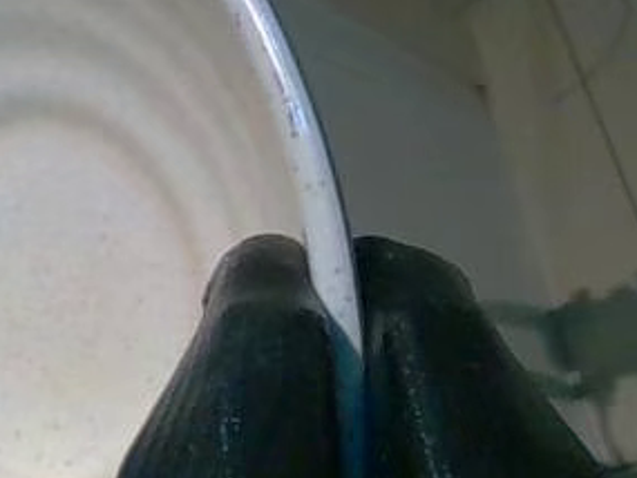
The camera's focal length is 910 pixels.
> What is the depth value of the point at (510,371)?
(a) 7 centimetres (b) 14 centimetres (c) 10 centimetres
a
> closer to camera: the point at (249,16) or the point at (191,168)?
(a) the point at (191,168) (b) the point at (249,16)
b
> Okay, the point at (443,362) versus the point at (604,407): which one's closer to the camera?
(a) the point at (443,362) (b) the point at (604,407)
a
> dist the point at (164,36) to the point at (510,371)?
(a) 7 centimetres (b) 10 centimetres (c) 5 centimetres (d) 3 centimetres
a
